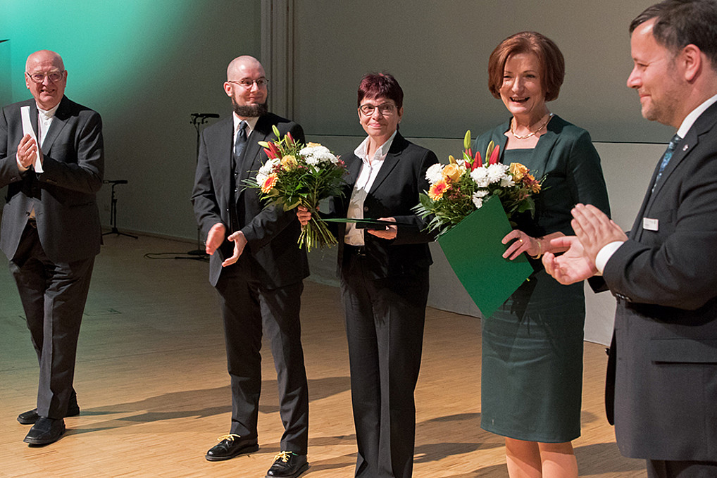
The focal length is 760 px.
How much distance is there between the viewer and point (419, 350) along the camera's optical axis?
127 inches

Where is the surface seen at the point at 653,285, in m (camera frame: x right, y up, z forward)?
(0.66, -0.10, 1.69)

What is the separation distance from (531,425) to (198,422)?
2288mm

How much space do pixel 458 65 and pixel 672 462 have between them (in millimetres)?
6745

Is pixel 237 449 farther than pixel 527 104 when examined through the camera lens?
Yes

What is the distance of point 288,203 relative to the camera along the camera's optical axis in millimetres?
3201

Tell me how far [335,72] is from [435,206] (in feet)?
24.6

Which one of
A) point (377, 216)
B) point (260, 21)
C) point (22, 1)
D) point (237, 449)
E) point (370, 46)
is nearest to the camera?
point (377, 216)

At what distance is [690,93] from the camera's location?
5.76 feet

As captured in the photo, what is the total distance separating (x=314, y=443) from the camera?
161 inches

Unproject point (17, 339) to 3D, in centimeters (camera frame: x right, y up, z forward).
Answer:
(-276, -82, 615)

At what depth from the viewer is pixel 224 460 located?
3.80 m

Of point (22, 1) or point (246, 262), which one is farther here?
point (22, 1)

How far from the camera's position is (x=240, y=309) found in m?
3.79

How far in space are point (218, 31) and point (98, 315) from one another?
5927 mm

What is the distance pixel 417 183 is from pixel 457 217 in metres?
0.65

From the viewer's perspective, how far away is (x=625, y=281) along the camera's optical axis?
1.75 meters

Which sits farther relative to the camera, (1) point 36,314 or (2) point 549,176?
(1) point 36,314

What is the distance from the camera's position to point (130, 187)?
13680 mm

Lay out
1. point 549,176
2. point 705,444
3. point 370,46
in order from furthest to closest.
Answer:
1. point 370,46
2. point 549,176
3. point 705,444

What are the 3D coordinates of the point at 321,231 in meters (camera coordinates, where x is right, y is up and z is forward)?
(-0.16, 0.03, 3.27)

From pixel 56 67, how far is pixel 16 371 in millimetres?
2354

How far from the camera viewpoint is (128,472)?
361 centimetres
